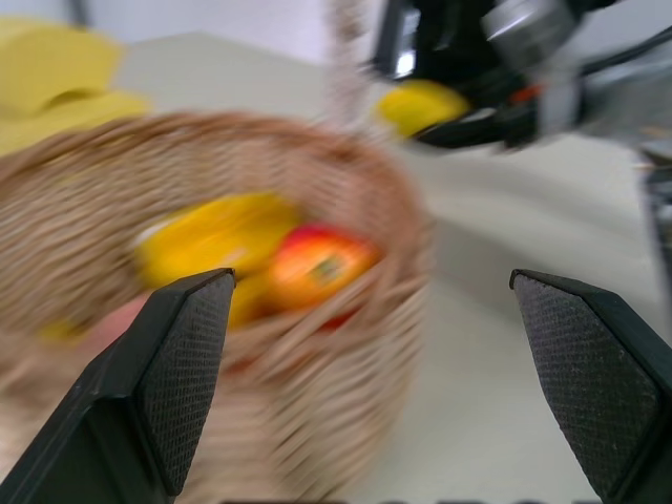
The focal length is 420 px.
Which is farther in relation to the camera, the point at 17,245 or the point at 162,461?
the point at 17,245

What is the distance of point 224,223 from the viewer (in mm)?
248

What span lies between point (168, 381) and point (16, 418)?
0.309 ft

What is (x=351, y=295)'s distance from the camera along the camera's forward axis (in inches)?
5.34

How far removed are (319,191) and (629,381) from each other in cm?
21.7

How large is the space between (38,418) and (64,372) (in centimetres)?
2.4

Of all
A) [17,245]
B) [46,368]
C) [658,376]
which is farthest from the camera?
[17,245]

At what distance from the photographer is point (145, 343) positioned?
66mm

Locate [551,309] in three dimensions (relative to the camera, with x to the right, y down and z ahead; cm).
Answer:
(4.6, 1.2, 8.7)

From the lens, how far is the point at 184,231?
23.8 centimetres

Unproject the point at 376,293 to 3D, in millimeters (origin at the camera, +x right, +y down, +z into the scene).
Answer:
(13, 13, 137)

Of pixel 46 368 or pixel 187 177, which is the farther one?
pixel 187 177

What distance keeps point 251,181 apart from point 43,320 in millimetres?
150

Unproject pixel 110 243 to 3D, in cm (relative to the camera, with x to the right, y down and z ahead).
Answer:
(-14.5, -0.7, 26.4)

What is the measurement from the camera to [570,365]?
8.0 cm

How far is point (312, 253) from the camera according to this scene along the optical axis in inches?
7.38

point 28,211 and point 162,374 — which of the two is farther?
point 28,211

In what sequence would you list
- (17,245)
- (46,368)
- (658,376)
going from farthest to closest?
(17,245), (46,368), (658,376)

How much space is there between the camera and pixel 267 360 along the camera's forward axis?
4.53 inches

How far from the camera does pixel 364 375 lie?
0.463 ft

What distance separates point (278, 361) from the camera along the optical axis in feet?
0.38

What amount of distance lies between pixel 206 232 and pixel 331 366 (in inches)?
5.67

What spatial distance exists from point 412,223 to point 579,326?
0.326 feet
